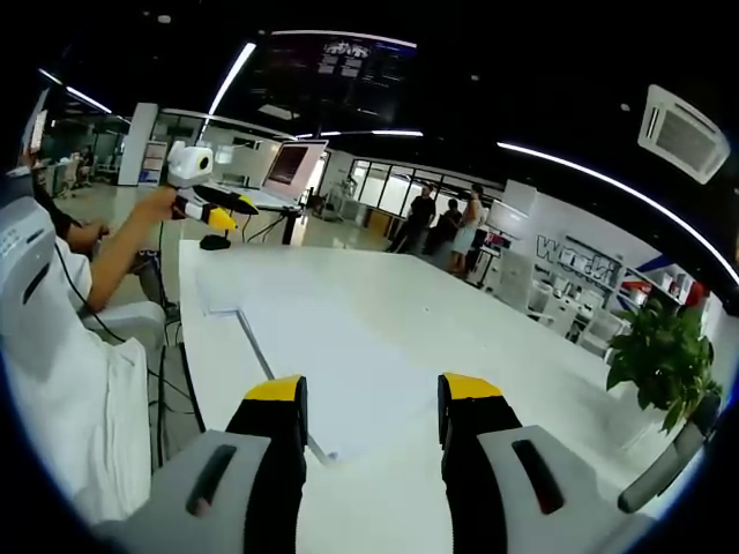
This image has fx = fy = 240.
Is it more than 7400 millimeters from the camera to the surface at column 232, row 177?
no
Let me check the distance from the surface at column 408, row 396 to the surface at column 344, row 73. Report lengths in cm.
92.5 centimeters
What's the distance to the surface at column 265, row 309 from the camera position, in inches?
16.6 inches
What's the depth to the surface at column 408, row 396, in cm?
32.3 centimeters
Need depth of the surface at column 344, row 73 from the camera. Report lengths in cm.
61.3 centimeters
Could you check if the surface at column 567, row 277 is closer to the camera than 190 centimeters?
no
